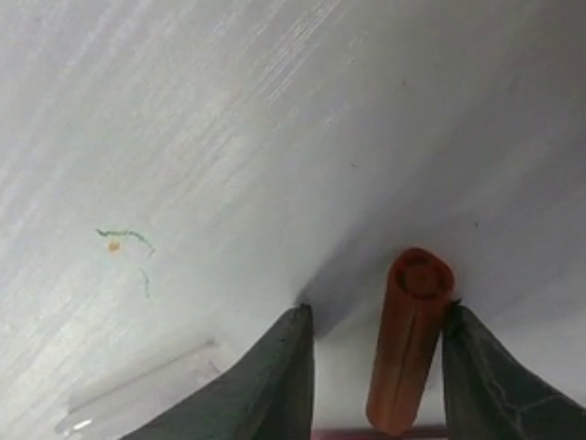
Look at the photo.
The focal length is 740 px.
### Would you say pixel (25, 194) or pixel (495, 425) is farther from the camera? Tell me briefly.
Farther: pixel (25, 194)

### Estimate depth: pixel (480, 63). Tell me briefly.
Approximately 12 cm.

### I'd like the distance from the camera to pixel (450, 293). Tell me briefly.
Roughly 14 cm.

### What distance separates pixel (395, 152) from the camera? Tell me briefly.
Depth: 13 cm.

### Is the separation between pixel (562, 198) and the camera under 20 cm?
yes

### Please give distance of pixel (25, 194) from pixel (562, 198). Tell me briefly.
Somewhere around 10 cm.

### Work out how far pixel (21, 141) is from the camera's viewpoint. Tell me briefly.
About 13 cm from the camera.

